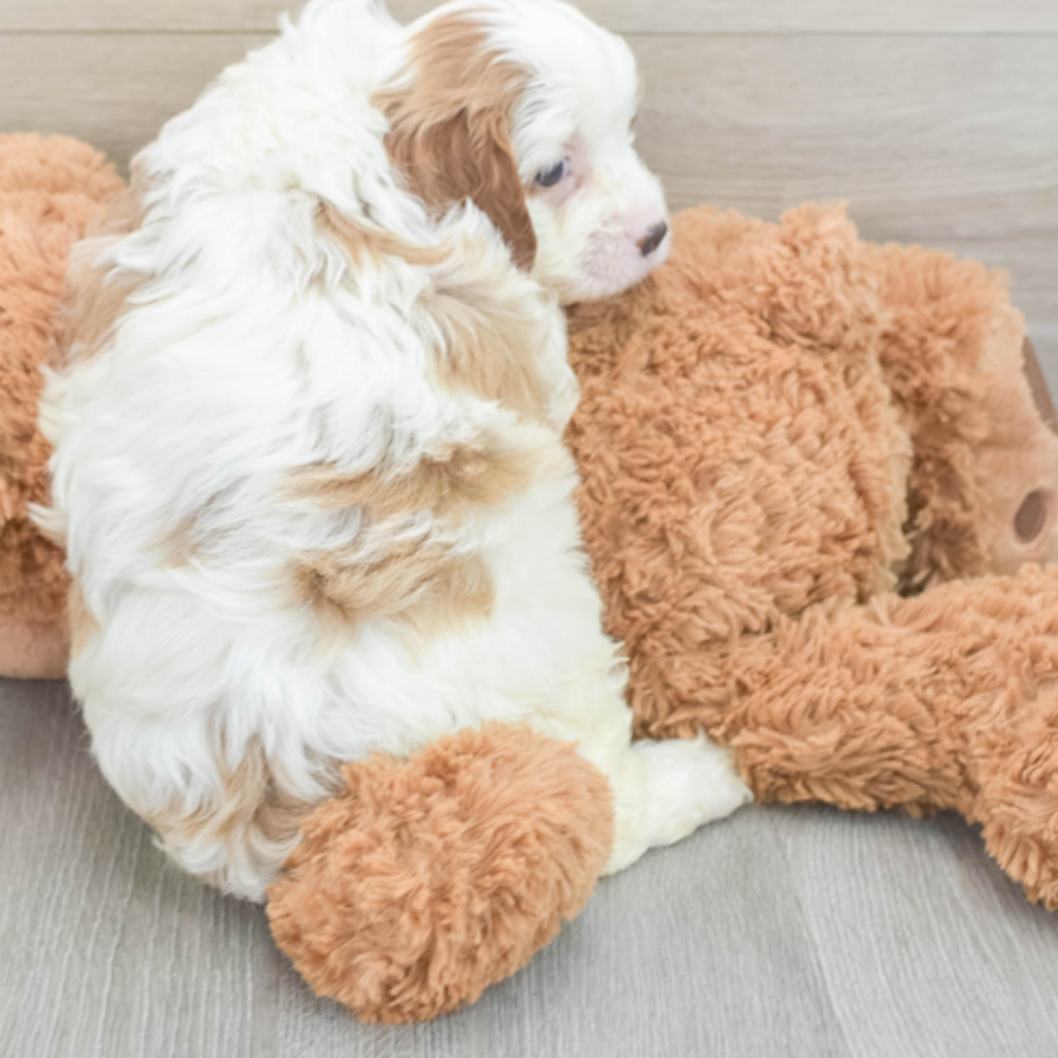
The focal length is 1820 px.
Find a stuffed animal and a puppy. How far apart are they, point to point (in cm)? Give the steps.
Stuffed animal: at (712, 544), depth ≈ 54.5 cm
Puppy: at (356, 427), depth ≈ 47.6 cm
Difference across the image ≈ 11.2 cm
Depth difference = 54.5 - 47.6 = 6.9 cm
Straight-line distance = sqrt(difference across the image^2 + depth difference^2) = sqrt(11.2^2 + 6.9^2) = 13.2 cm
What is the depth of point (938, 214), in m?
0.643
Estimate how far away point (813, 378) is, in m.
0.551
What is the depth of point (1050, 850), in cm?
50.9
